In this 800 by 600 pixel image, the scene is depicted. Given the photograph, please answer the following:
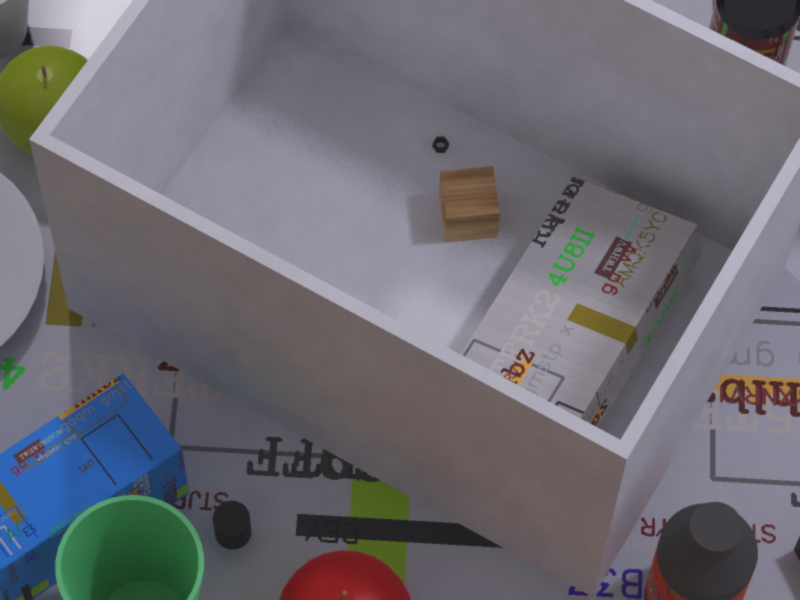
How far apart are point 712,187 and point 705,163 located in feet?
0.082

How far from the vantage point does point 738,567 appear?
1481 millimetres

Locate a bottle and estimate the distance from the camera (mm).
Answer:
(703, 555), 1468 mm

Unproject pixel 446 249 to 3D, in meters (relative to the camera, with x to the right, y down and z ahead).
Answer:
(0.030, -0.033, 1.671)

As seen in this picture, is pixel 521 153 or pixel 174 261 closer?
pixel 174 261

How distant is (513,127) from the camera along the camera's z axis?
66.75 inches

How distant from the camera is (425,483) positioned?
156.7 centimetres

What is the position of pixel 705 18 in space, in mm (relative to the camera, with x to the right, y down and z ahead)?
(207, -190, 1754)

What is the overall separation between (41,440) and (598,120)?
1.315ft

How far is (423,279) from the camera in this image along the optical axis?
5.452 ft

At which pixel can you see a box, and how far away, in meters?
(586,299), 1.606 meters

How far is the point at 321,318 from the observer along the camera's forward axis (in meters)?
1.441

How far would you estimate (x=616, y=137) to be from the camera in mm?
1634

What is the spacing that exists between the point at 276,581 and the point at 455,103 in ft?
1.142

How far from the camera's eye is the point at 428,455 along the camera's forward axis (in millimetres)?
1526

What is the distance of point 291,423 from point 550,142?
0.839ft

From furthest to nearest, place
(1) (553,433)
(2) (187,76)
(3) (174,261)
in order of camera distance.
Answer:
1. (2) (187,76)
2. (3) (174,261)
3. (1) (553,433)

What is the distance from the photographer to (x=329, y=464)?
160.9cm
